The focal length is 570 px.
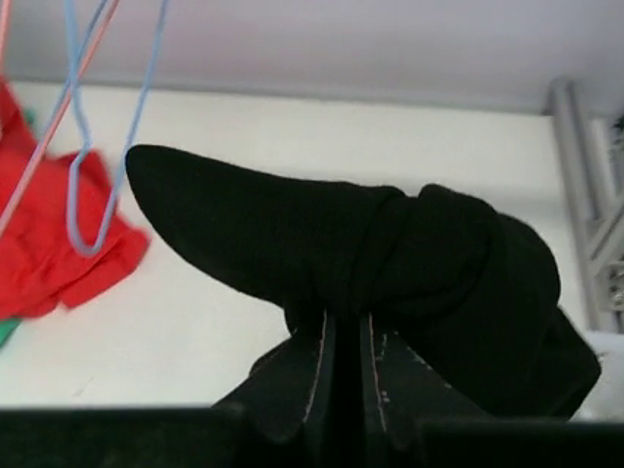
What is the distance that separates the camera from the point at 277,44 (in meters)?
0.827

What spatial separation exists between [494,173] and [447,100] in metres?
0.160

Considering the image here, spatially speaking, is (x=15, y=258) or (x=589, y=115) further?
(x=589, y=115)

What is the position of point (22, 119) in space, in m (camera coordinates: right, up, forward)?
(-0.391, 0.155, 0.802)

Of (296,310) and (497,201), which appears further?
(497,201)

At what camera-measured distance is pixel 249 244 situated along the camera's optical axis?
135mm

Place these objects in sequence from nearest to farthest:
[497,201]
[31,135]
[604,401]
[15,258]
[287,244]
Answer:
1. [287,244]
2. [604,401]
3. [15,258]
4. [497,201]
5. [31,135]

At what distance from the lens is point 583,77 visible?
0.783 m

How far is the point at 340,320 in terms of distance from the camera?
0.126m

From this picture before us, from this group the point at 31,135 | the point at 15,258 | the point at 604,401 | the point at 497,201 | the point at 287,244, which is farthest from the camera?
the point at 31,135

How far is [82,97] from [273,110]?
0.297 meters

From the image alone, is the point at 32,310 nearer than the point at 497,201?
Yes

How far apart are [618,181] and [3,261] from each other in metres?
0.763

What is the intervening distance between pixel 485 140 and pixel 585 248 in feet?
0.736

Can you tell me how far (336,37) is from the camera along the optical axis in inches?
31.50

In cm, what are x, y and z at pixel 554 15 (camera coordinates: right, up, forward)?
(31.4, 28.3, 71.9)

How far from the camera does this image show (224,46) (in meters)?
0.843

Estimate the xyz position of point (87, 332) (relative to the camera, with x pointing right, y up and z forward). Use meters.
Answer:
(-0.254, -0.112, 0.664)

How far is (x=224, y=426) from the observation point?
3.7 centimetres

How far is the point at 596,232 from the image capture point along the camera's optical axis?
2.121 feet

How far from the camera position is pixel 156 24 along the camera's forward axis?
832mm

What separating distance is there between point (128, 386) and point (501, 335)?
0.557 meters

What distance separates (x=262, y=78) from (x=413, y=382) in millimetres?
840
